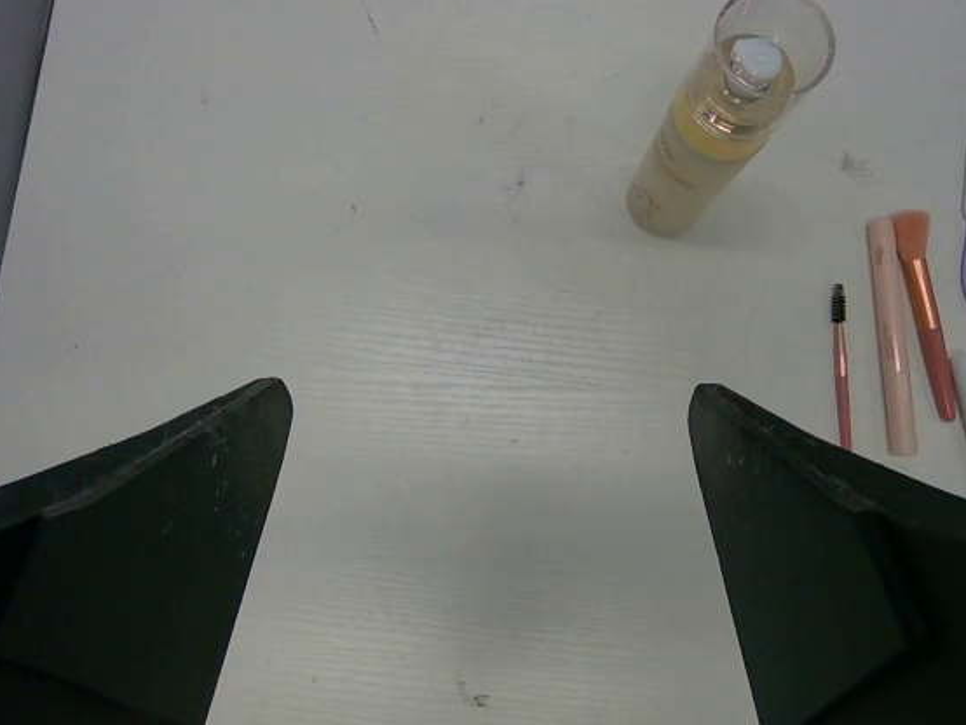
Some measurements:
Is the thin brush at [837, 290] located at the right of the gripper, in this picture? Answer yes or no.
yes
sideways move needed to align with the beige-liquid bottle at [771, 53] (millimeters)? Roughly is fine. Reply in plain English.
Roughly 93 mm right for the beige-liquid bottle.
